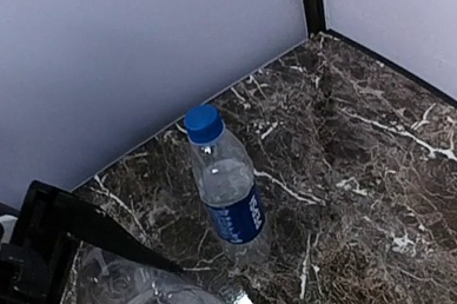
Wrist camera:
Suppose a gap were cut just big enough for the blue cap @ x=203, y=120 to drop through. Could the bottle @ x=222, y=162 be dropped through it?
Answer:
no
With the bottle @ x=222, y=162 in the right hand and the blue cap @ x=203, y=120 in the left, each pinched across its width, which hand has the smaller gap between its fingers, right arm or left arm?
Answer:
left arm
